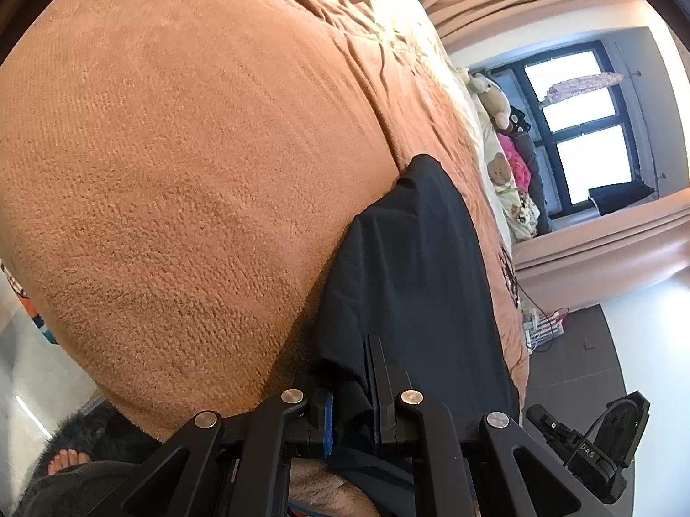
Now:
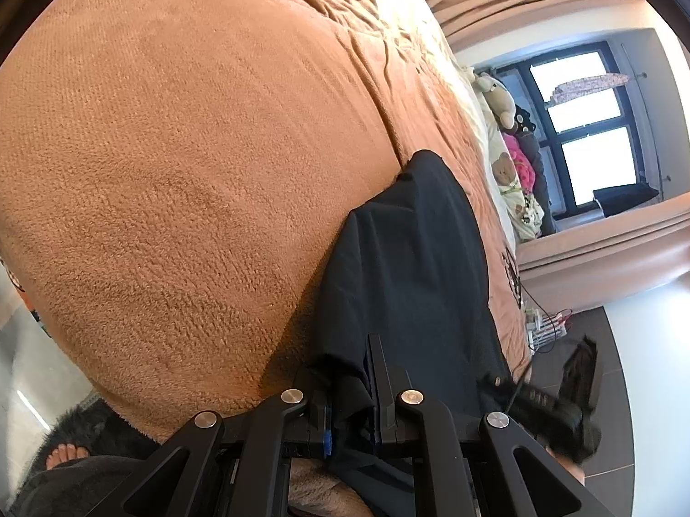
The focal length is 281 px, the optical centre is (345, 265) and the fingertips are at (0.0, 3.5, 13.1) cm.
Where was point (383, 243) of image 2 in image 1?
[386, 248]
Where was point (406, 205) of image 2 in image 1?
[410, 211]
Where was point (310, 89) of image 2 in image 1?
[310, 95]
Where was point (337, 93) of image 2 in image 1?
[335, 99]
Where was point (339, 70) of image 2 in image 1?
[337, 75]
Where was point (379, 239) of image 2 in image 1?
[383, 244]
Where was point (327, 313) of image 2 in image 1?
[327, 318]
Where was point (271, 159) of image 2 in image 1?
[275, 166]
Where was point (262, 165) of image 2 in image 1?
[266, 172]
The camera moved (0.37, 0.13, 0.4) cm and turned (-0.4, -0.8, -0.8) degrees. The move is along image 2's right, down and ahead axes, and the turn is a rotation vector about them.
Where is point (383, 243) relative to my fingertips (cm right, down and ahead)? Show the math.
Same point in image 1: (386, 248)
Lens distortion: small
Without the rotation = (386, 248) rotated by (0.4, 0.8, 0.8) degrees = (390, 247)
Disparity in x = 390 - 383 = 7 px, too small to triangulate
Estimated depth ≈ 17.1 cm
Right of the camera = (x - centre x) · depth / focal length = (383 - 345) · 17.1 / 281 = 2.3 cm
Down from the camera = (y - centre y) · depth / focal length = (243 - 265) · 17.1 / 281 = -1.3 cm
Offset = (right, down, depth) - fingertips = (2.3, -1.3, 17.1) - (0.0, 3.5, 13.1) = (2.3, -4.8, 4.0) cm
Between the fingers? no
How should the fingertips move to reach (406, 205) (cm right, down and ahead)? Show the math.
Same point in image 1: (410, 211)
Lens distortion: small
Without the rotation = (410, 211) rotated by (0.4, 0.8, 0.8) degrees = (415, 210)
Disparity in x = 415 - 406 = 9 px, too small to triangulate
Estimated depth ≈ 19.9 cm
Right of the camera ≈ 4.5 cm
Down from the camera ≈ -4.4 cm
Offset = (right, down, depth) - fingertips = (4.5, -4.4, 19.9) - (0.0, 3.5, 13.1) = (4.5, -7.9, 6.8) cm
Between the fingers? no
